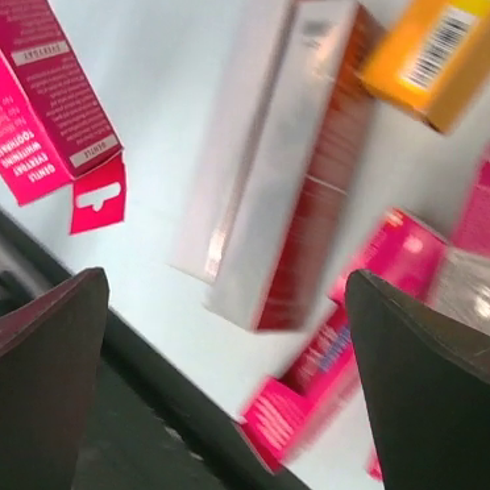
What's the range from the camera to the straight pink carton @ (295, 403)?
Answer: 29.6cm
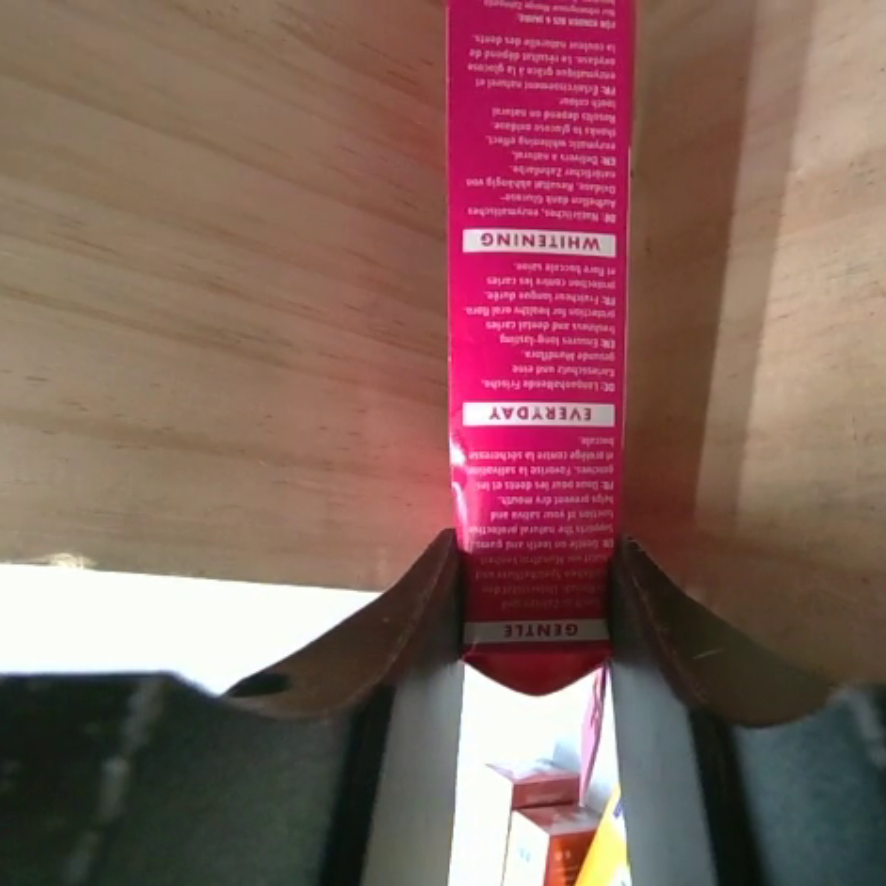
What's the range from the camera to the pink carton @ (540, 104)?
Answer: 12.0cm
